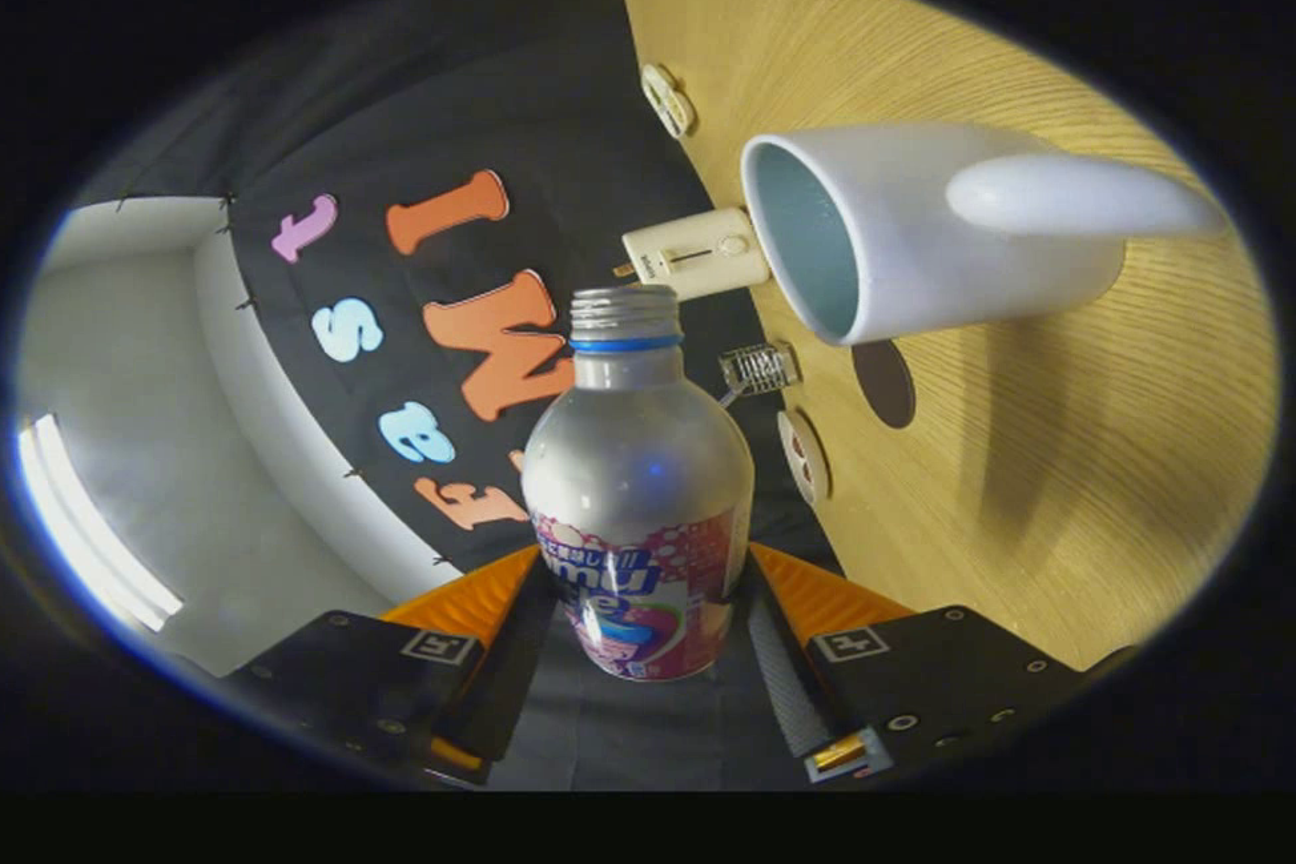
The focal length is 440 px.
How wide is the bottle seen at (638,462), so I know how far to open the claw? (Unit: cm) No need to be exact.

Around 6 centimeters

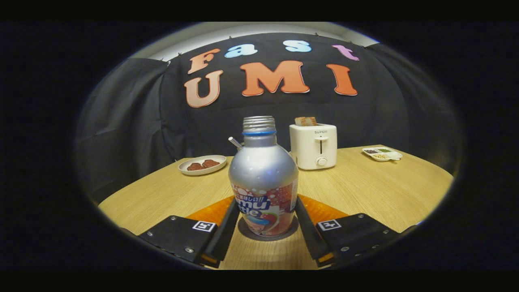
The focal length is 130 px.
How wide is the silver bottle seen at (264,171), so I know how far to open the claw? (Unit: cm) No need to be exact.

Around 6 centimeters

